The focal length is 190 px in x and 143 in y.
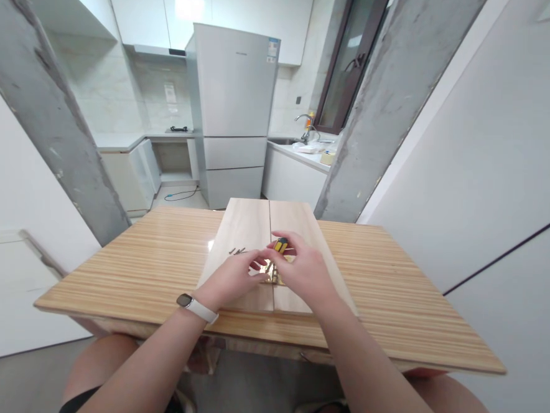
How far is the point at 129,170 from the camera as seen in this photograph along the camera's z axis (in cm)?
136.6

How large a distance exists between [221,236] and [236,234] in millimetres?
46

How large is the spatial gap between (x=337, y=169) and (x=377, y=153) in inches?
8.06

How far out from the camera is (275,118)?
290.8cm

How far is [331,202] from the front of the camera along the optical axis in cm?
100.1

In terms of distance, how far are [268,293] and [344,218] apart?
63.8 cm

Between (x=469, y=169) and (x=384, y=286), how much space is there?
53.8cm

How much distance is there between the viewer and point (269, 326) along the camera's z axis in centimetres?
37.1

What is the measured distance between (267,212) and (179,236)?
326 mm

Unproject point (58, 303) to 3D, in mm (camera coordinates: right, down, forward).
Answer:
(-454, 271, 362)

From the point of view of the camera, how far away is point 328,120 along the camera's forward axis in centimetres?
207.1

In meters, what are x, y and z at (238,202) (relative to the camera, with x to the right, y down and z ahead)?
(-0.157, -0.023, 0.796)

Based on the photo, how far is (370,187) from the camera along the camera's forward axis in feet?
2.589

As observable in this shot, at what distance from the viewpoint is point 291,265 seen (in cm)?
31.1

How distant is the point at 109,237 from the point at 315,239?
2.070ft

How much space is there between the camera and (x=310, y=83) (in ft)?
6.491

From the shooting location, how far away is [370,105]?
2.336 ft

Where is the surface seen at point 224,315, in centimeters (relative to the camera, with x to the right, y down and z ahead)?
(-10.2, 28.5, 38.3)
